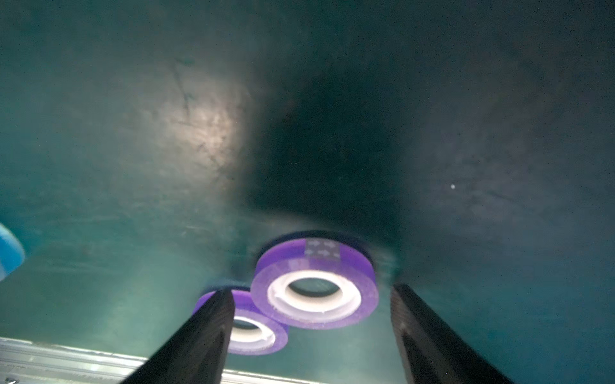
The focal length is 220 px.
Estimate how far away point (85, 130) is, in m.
0.065
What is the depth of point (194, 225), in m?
0.085
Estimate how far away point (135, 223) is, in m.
0.086
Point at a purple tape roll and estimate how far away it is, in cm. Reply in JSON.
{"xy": [299, 259], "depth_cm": 7.9}
